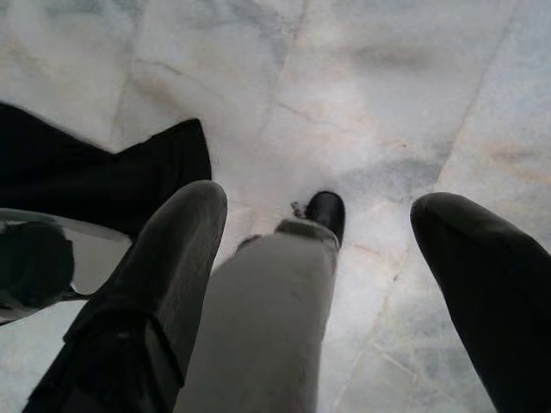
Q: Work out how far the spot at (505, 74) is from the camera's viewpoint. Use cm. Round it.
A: Around 55 centimetres.
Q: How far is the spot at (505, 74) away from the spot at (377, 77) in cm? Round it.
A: Around 20 centimetres.
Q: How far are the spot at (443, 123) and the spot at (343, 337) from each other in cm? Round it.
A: Around 42 centimetres.
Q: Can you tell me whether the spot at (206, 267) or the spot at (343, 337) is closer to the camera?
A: The spot at (206, 267).
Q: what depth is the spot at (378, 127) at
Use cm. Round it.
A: Around 59 centimetres.
